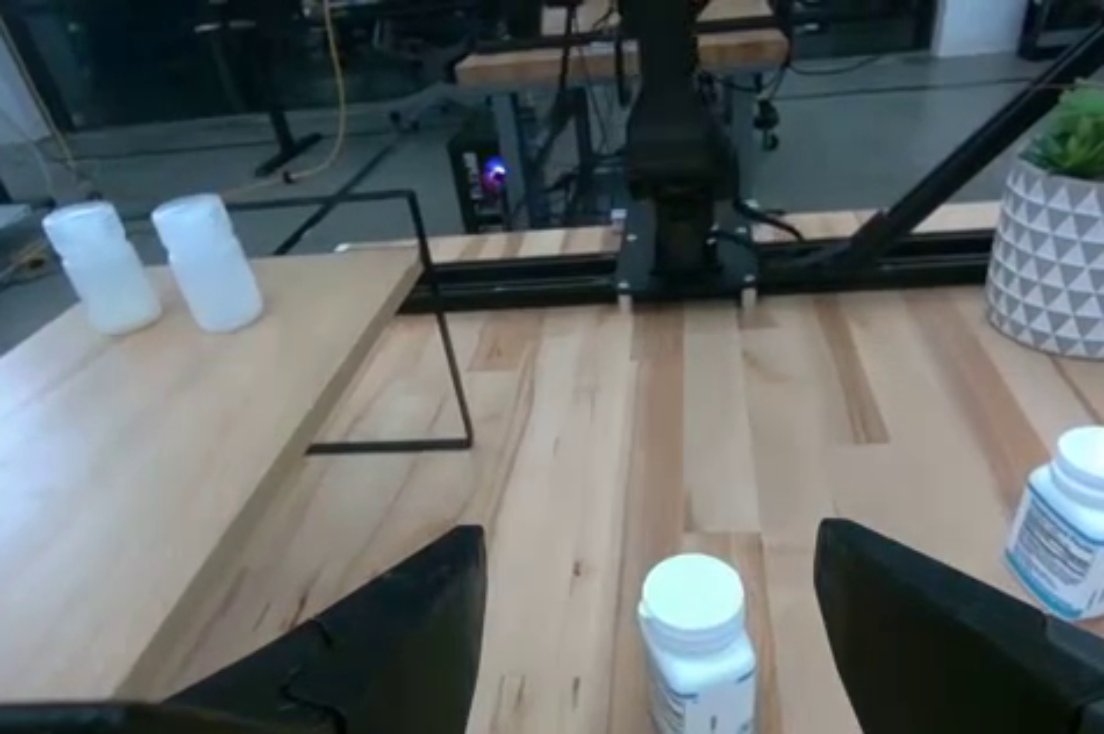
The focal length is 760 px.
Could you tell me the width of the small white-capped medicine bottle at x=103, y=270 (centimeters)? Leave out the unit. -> 3.2
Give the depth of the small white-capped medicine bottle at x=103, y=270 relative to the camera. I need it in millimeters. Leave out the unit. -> 373
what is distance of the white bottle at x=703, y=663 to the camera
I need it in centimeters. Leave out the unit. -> 28.8
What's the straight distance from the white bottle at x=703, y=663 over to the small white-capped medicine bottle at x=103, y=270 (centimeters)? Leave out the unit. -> 34.2
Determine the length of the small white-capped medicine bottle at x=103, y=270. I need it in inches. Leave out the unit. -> 2.5
